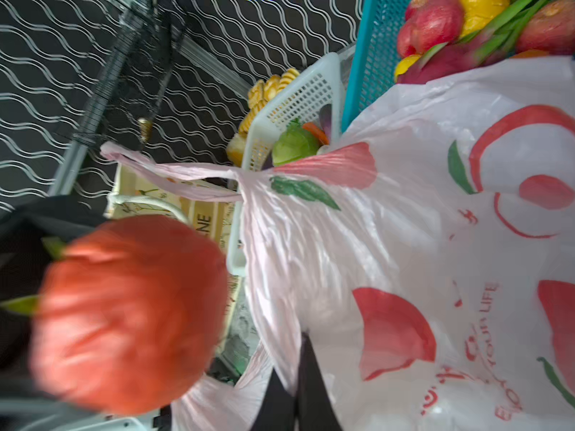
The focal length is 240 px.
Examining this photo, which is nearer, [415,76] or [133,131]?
[415,76]

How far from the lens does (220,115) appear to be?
794 mm

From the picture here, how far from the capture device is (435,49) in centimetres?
26.2

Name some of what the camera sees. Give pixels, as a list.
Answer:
- pink plastic bag (448, 223)

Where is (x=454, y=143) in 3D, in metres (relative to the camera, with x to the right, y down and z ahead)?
(0.124, -0.050, 0.173)

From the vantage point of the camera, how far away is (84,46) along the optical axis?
57.3 centimetres

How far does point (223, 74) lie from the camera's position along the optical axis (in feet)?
2.552

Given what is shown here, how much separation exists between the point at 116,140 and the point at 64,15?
26.7 cm

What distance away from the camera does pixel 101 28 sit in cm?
59.3

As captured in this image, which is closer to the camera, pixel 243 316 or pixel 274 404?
pixel 274 404

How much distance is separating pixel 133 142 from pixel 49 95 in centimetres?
17.2

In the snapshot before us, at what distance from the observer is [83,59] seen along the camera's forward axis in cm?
57.2

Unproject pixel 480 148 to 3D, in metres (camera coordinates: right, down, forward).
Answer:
(0.141, -0.046, 0.170)

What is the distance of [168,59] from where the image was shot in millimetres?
614

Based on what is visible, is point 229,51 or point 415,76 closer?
point 415,76

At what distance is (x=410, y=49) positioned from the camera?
344 millimetres

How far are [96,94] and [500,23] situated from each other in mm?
759

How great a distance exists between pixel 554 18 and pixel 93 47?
0.834 meters
